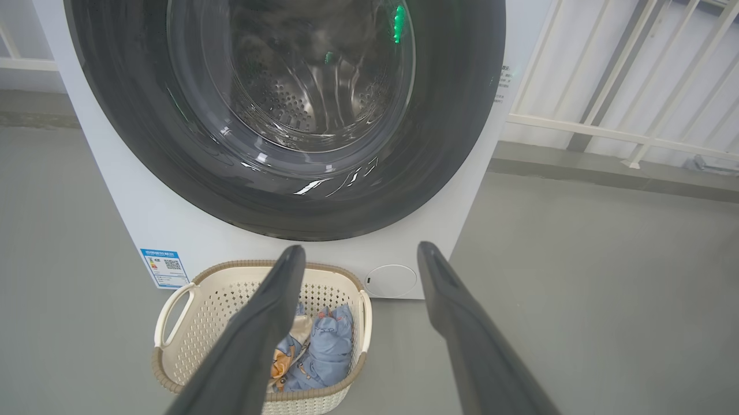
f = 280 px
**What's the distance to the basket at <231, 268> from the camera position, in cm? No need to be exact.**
Depth: 51 cm.

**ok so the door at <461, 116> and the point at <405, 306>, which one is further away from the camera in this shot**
The point at <405, 306> is the more distant one.

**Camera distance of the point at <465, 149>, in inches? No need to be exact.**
I'd estimate 14 in.

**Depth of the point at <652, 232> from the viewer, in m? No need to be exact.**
Around 1.02 m.

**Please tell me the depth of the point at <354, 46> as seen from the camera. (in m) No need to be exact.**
Looks like 0.38 m.

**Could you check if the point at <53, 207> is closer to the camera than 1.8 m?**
yep

